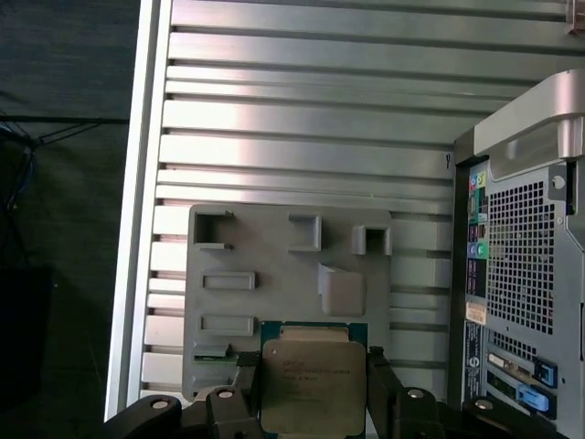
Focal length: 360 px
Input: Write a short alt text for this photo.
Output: A robot gripper holds a computer processor above a workbench, with a computer case at the right.
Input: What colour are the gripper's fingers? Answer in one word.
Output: Black
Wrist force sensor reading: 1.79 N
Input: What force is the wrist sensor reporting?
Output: The wrist sensor is reporting a force of 1.79 N.
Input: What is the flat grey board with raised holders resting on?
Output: A ridged metal table
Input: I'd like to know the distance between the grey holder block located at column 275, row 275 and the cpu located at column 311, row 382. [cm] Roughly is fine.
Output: Roughly 24 cm.
